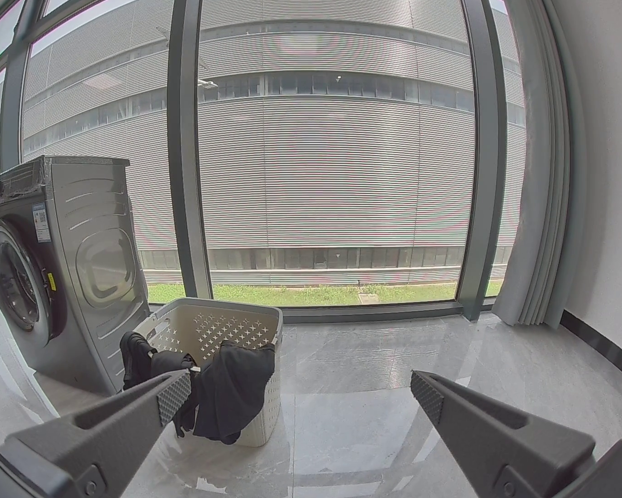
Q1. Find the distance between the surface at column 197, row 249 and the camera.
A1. 1.058 m.

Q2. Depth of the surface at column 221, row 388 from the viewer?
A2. 0.392 m.

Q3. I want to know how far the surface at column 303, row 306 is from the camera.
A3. 1.263 m.

